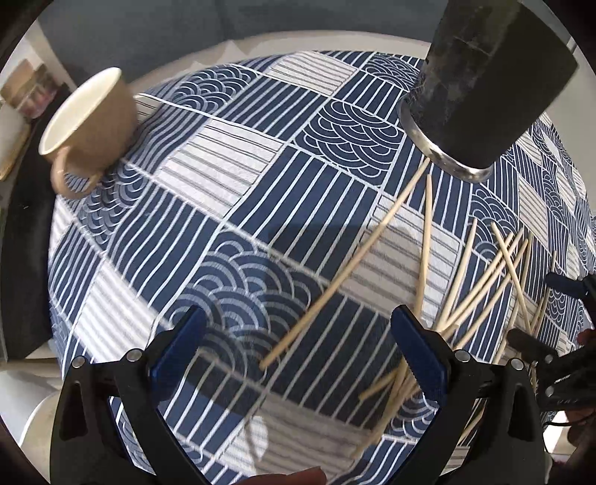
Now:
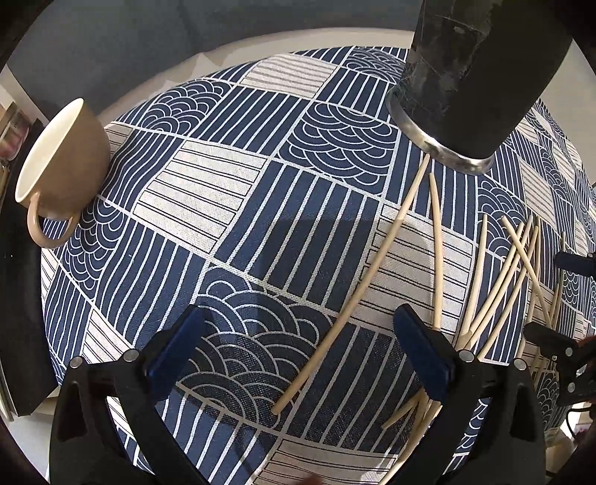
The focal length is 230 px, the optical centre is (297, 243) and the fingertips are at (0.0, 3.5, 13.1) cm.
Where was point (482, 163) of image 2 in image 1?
[480, 173]
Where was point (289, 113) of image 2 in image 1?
[308, 106]
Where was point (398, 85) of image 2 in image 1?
[410, 93]
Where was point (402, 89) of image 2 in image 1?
[413, 97]
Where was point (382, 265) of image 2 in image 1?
[373, 247]
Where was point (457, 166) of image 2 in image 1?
[456, 173]
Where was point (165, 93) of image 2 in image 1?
[195, 73]
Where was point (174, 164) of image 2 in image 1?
[199, 138]
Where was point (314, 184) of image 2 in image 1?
[322, 170]
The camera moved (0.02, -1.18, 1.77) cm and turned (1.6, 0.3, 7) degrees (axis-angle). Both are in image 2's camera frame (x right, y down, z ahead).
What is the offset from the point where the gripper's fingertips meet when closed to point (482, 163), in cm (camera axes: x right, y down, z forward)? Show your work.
In image 1: (480, 173)
Lens distortion: too large to triangulate
Depth by eye ≈ 13.7 cm
Right of the camera ≈ 15.6 cm
Down from the camera ≈ -6.7 cm
Offset = (right, down, depth) - fingertips = (15.6, -6.7, 13.7) - (0.0, 3.5, 13.1) = (15.6, -10.2, 0.6) cm
If I closed now, would that point be between the fingertips? no
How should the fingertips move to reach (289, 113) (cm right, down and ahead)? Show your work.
In image 1: (308, 106)
Lens distortion: too large to triangulate
Depth by eye ≈ 15.7 cm
Right of the camera ≈ -0.6 cm
Down from the camera ≈ -10.0 cm
Offset = (right, down, depth) - fingertips = (-0.6, -10.0, 15.7) - (0.0, 3.5, 13.1) = (-0.6, -13.5, 2.6) cm
If I closed now, would that point be between the fingertips? no
